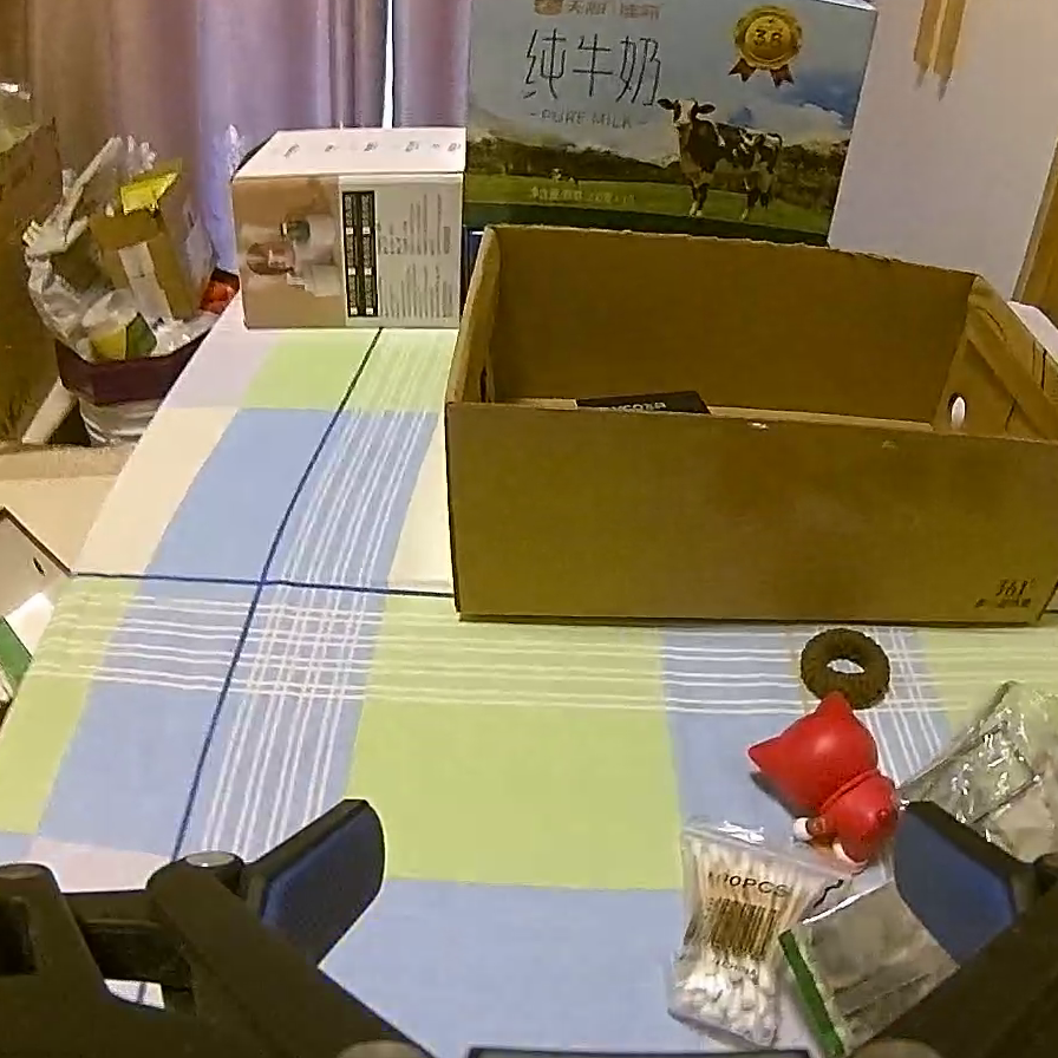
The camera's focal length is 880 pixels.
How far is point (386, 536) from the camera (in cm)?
49.1
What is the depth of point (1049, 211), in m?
0.772
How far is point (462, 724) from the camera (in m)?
0.404
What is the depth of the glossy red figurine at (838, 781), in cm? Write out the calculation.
True span ≈ 4.1 cm
Edge pixels: (801, 810), (876, 753)
Span in pixels = √((876 − 801)² + (810 − 753)²) = 94 px
Distance = focal length × true span / span in pixels = 880 × 4.1 / 94 = 38.4 cm
